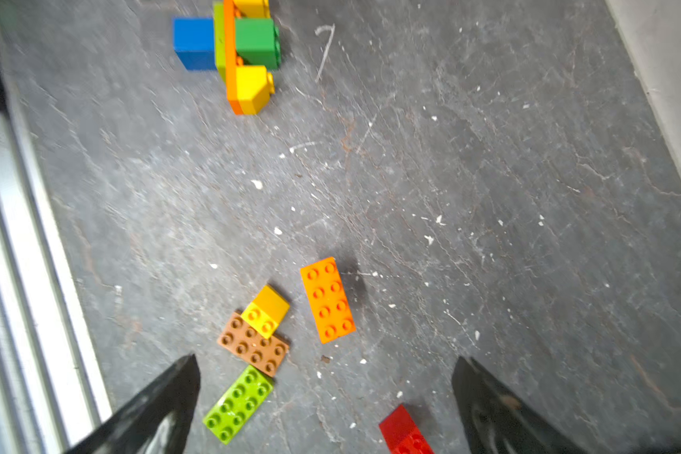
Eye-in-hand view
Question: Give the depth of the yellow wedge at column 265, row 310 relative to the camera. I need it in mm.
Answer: The yellow wedge at column 265, row 310 sits about 246 millimeters away.

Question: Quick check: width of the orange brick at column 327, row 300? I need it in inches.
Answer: Maybe 1.3 inches.

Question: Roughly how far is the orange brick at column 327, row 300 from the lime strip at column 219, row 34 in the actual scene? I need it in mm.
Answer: Just about 258 millimeters.

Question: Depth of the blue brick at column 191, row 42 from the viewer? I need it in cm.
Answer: Roughly 25.6 centimeters from the viewpoint.

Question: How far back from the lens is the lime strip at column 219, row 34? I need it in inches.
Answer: Estimated at 10.2 inches.

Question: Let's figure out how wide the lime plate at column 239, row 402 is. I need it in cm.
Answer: That'd be about 3.3 centimeters.

